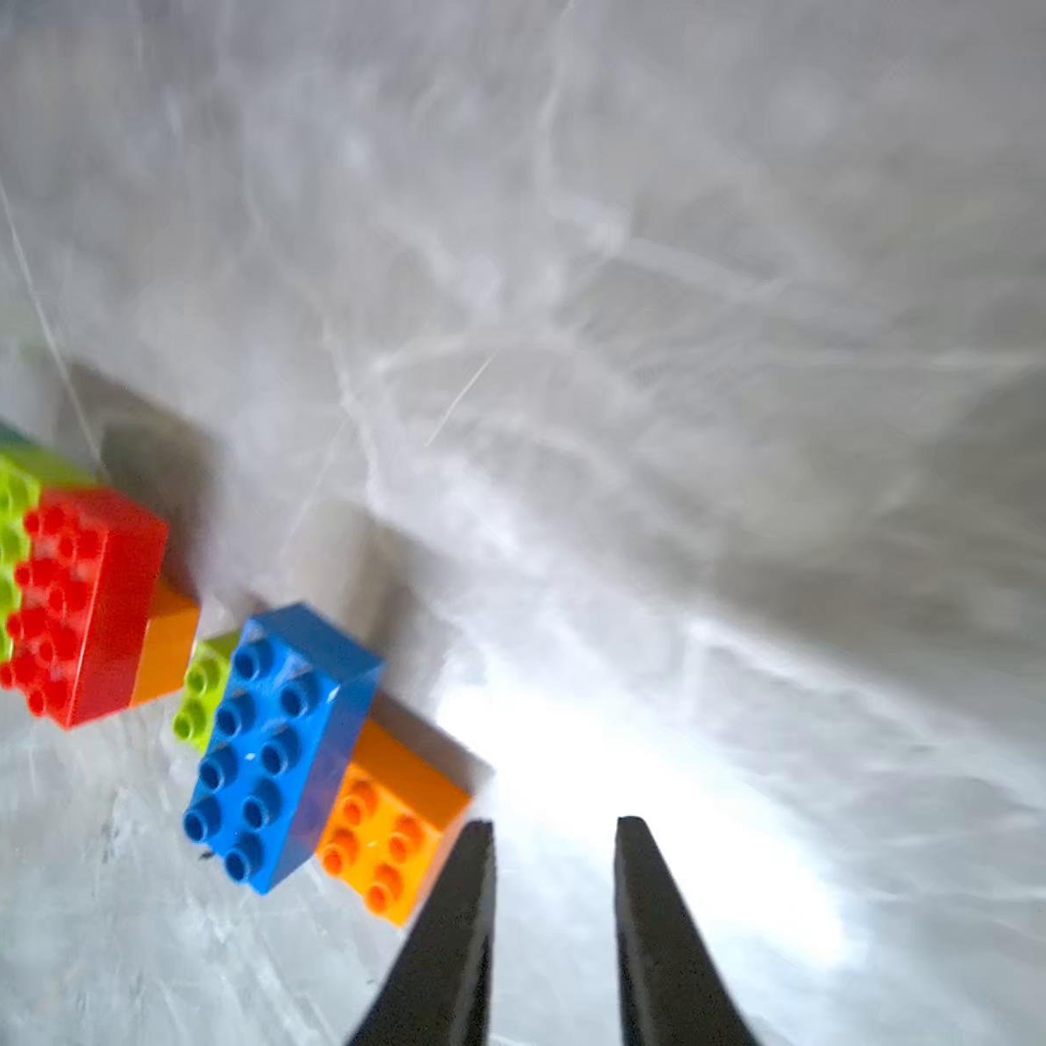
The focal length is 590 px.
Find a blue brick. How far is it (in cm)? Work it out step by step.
Position in the image: (294, 709)
Edge pixels: (213, 723), (344, 771)
Size in the image = √((344 - 213)² + (771 - 723)²) = 140 px
True size ≈ 3.6 cm
Distance from the camera = focal length × true size / size in the image = 590 × 3.6 / 140 = 15.2 cm
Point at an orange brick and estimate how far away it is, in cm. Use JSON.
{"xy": [398, 808], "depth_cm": 16.2}
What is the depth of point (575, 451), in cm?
15.7
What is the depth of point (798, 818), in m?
0.143
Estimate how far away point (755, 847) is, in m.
0.147
